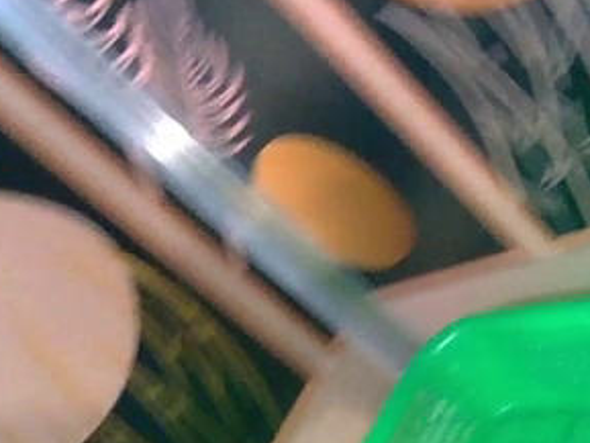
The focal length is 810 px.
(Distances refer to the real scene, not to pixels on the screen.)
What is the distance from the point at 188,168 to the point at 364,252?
0.650 feet

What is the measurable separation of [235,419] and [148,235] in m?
0.205

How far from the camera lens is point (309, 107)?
0.712 m

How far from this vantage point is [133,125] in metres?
0.814

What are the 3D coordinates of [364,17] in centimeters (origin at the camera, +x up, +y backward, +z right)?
(14.8, -60.8, 5.2)

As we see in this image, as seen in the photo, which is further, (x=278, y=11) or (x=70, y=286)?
(x=70, y=286)

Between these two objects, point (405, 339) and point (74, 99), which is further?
point (405, 339)

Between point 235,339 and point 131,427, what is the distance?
0.141 meters

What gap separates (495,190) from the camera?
0.675 m

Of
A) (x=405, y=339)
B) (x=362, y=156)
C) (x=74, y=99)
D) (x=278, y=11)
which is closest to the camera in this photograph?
(x=278, y=11)

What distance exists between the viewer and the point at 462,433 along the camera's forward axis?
0.734 m

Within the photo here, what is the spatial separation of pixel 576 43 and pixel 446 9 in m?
0.092

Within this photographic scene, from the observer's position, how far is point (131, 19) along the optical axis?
0.742 m

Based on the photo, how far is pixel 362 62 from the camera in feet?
2.106

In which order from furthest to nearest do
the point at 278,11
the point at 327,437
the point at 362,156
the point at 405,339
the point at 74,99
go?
the point at 405,339, the point at 327,437, the point at 74,99, the point at 362,156, the point at 278,11

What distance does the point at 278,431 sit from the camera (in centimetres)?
83.4

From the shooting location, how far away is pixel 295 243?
0.869m

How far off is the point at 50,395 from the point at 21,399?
2.5 cm

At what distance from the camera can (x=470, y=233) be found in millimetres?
732

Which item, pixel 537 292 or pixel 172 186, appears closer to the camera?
pixel 537 292

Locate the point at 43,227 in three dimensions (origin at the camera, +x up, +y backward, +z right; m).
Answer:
(-0.007, -0.762, -0.231)

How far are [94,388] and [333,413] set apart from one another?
0.265 metres

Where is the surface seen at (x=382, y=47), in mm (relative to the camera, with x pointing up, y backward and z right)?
(129, -620, 67)
